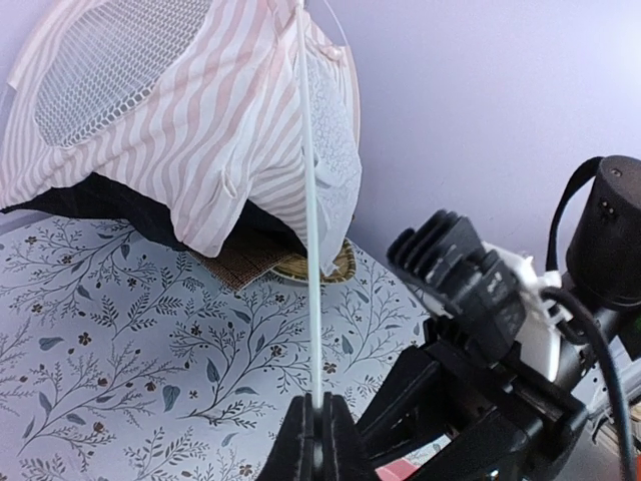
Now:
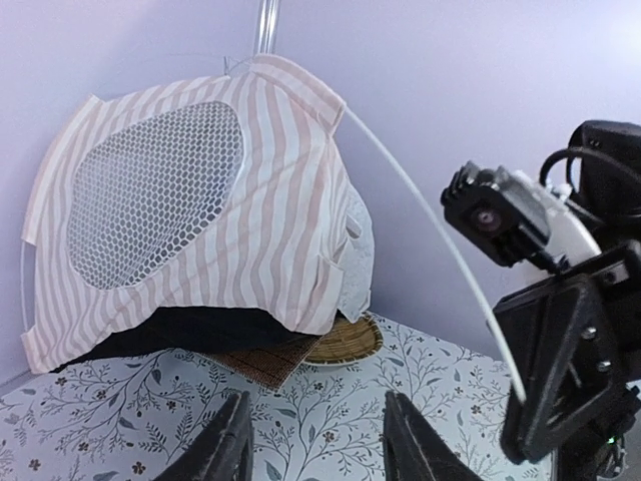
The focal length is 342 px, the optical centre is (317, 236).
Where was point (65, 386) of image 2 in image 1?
[34, 245]
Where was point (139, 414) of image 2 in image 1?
[98, 285]
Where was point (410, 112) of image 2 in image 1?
[447, 58]
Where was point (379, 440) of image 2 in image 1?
[323, 368]
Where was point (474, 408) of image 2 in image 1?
hidden
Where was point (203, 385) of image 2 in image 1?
[168, 269]
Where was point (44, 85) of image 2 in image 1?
out of view
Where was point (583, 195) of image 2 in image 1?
moved
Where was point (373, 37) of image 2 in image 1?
out of view
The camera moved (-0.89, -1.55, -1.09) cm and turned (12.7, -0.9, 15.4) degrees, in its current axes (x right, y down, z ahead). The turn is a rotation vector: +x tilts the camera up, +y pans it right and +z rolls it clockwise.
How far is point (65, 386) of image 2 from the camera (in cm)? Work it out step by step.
Same point in image 1: (34, 245)
Lens distortion: too large to triangulate
Depth by eye ≈ 37.1 cm
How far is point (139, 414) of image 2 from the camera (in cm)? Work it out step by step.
Same point in image 1: (98, 285)
Lens distortion: too large to triangulate
Depth by eye ≈ 37.0 cm
